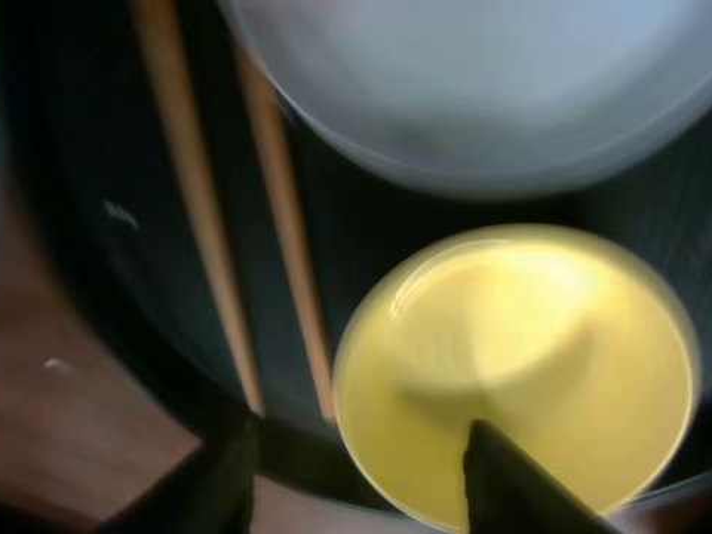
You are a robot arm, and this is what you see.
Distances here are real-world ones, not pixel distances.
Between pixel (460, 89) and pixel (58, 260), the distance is 17.9 cm.
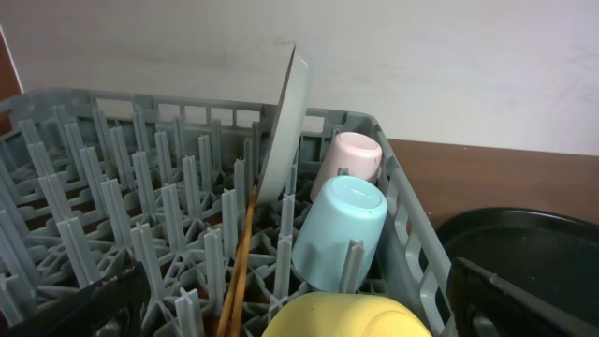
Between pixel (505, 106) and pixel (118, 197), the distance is 67.1 cm.
